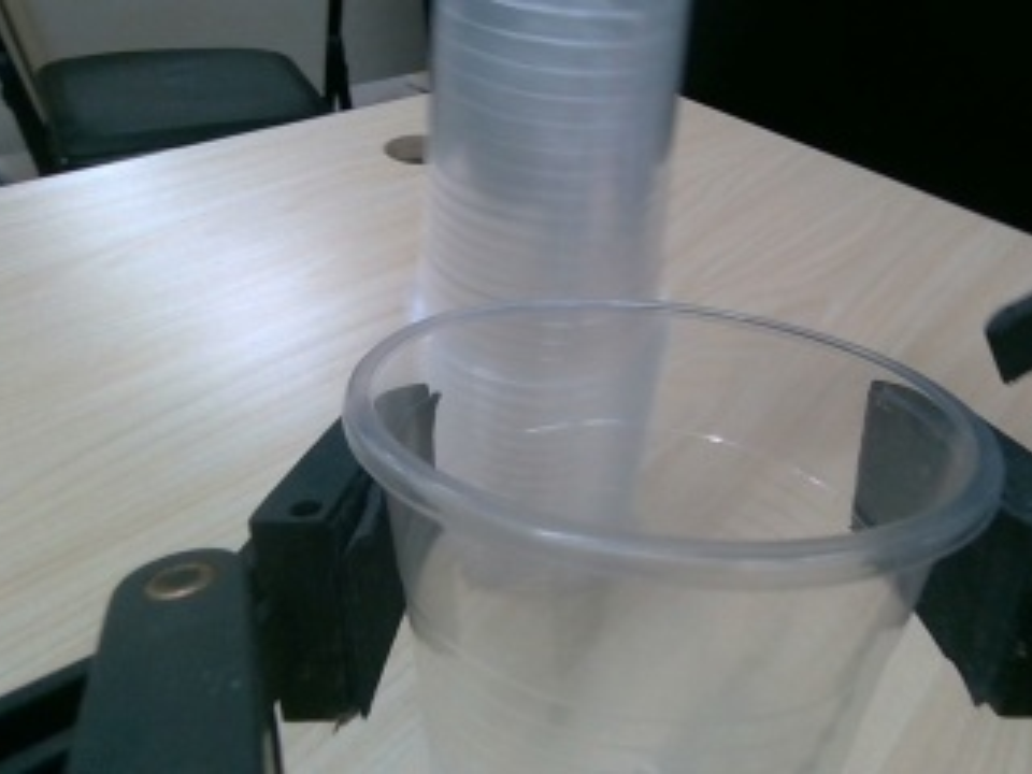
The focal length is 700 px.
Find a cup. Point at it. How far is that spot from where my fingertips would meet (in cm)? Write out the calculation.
Where the fingertips would meet: pixel (640, 433), depth ≈ 11.4 cm
Cup: pixel (662, 588), depth ≈ 5.9 cm
Forward = object depth - fingertip depth = 5.9 - 11.4 = -5.5 cm
Right of the fingertips ≈ -0.3 cm
Down from the fingertips ≈ 0.9 cm
Total distance = √(forward² + right² + down²) = √((-5.5)² + (-0.3)² + 0.9²) = 5.6 cm
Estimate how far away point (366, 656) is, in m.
0.07
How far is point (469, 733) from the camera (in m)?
0.08
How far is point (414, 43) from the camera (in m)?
1.73
